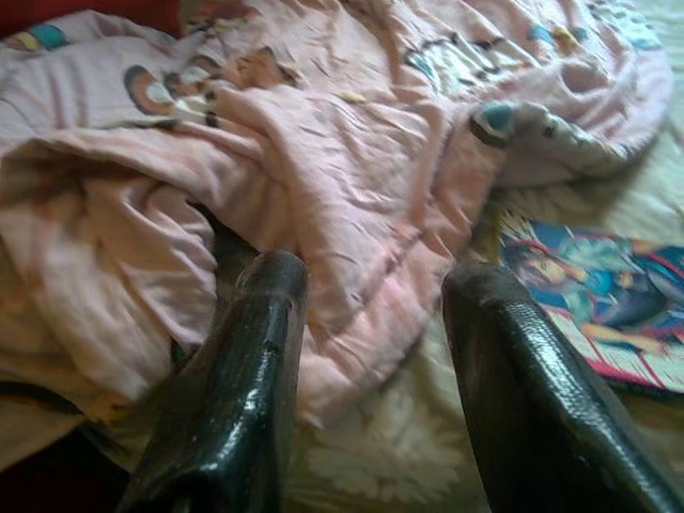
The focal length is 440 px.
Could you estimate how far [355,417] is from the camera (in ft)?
0.99

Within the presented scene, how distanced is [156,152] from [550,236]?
32.4 centimetres

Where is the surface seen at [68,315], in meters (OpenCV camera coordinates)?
(-0.156, 0.032, 0.244)

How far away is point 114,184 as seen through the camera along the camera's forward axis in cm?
27.0

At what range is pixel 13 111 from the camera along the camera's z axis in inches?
12.55

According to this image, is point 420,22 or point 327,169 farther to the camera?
point 420,22

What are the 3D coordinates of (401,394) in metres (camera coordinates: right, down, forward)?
(0.040, 0.096, 0.306)

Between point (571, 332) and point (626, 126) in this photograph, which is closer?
point (571, 332)

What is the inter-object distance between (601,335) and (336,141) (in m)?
0.25

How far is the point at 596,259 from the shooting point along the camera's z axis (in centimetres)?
36.8

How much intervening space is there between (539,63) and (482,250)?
13.57 inches

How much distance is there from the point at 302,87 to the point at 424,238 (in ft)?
0.85

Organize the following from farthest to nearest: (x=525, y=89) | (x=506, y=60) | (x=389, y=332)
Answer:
1. (x=506, y=60)
2. (x=525, y=89)
3. (x=389, y=332)

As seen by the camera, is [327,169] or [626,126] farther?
[626,126]

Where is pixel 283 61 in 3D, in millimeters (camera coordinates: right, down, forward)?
(-74, -240, 524)

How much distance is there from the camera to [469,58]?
589 mm

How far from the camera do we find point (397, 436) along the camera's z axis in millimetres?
301

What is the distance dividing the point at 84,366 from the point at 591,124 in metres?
0.53

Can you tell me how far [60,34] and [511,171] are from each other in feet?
1.61

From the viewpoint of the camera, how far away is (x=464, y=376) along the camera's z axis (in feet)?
0.29

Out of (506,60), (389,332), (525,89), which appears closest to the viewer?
(389,332)

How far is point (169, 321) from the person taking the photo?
266mm

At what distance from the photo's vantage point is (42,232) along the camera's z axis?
257 millimetres
